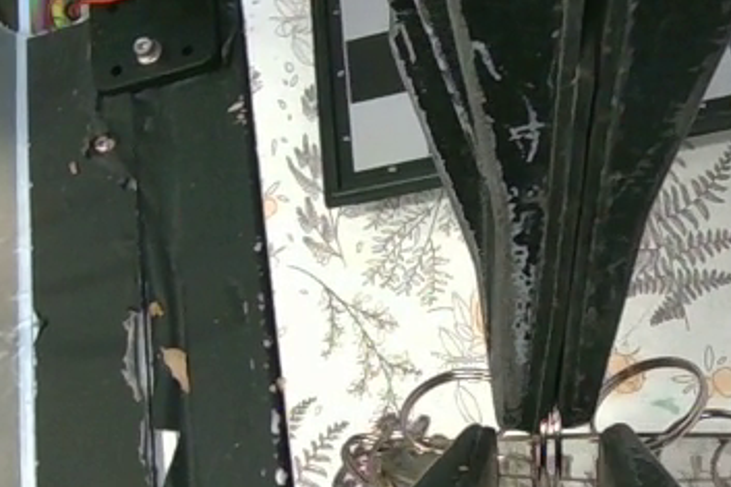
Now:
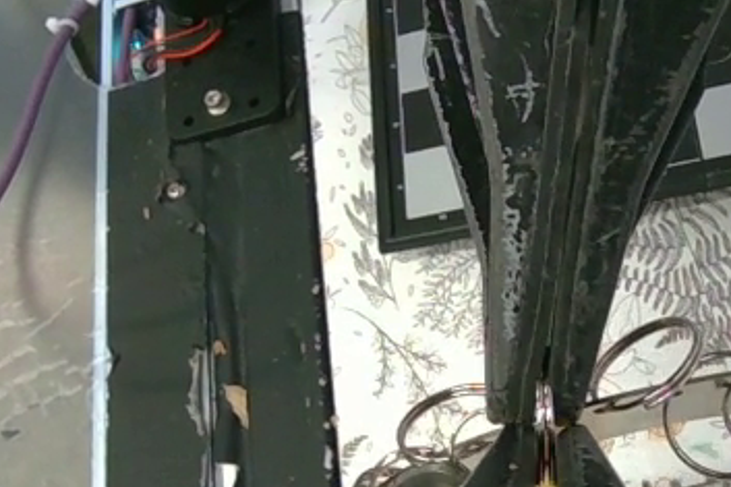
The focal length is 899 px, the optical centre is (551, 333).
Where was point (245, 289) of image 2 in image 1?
[182, 247]
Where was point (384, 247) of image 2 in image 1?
[330, 202]
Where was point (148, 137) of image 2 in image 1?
[72, 88]
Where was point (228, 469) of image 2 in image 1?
[169, 436]
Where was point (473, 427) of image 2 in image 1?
[430, 393]
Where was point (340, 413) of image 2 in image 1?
[287, 375]
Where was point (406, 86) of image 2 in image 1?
[352, 33]
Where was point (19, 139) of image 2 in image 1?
out of view
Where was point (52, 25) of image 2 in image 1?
out of view
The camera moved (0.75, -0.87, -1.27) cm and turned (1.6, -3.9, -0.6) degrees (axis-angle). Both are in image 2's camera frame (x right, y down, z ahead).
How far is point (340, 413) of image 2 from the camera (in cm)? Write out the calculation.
In image 1: (287, 375)
Lens distortion: small
Corrected for the turn = (287, 375) rotated by (-1.6, 3.9, 0.6) degrees = (351, 397)
Disparity in y = 397 - 413 = -16 px
Pixels from centre = 397 - 333 = 64 px
Depth = (focal length * move down - pixels from centre * move ahead) / disparity = (899 * (-0.87) - 64 * (-1.27)) / (-16) = (-782.13 - (-81.28)) / (-16) = -700.85 / (-16) = 43.8 cm
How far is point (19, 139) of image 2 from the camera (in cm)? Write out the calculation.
In image 1: out of view, so can't triangulate
Depth ~ 51.3 cm
